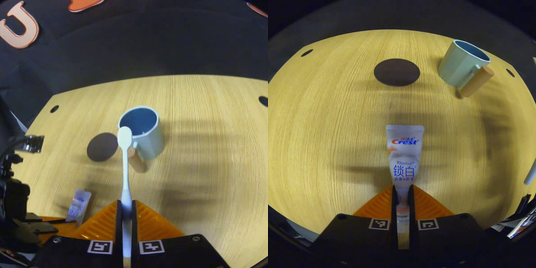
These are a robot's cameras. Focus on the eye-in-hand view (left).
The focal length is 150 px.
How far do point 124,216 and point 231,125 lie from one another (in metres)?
0.340

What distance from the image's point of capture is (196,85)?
417 millimetres

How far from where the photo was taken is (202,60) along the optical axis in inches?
14.81

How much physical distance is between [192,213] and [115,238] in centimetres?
20.2

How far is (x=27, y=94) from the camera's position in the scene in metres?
0.653

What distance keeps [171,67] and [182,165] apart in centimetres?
37.8

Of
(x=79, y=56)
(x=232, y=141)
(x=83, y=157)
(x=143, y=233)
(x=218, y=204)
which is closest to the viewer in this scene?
(x=143, y=233)

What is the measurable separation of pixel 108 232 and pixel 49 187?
33.0cm

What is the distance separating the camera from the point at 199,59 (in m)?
0.378

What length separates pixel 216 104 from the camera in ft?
1.168

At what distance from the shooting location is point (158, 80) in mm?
482

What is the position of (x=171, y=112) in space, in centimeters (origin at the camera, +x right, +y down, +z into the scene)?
(10.4, -6.8, 38.7)

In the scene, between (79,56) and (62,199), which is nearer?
(62,199)

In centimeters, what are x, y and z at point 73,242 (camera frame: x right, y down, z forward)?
(-3.5, 7.3, 5.6)

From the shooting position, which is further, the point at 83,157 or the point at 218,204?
the point at 83,157

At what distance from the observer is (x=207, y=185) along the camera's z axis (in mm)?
234

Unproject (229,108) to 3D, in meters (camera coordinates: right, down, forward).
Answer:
(0.270, -0.086, 0.335)

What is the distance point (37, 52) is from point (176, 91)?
24.34 inches

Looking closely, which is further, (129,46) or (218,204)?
(129,46)

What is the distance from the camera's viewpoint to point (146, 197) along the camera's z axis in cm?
25.6

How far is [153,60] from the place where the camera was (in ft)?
1.427

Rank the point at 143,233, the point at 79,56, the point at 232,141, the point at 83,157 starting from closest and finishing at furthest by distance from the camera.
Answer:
the point at 143,233 < the point at 232,141 < the point at 83,157 < the point at 79,56

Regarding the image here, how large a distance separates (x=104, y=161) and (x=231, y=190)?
28.8 centimetres
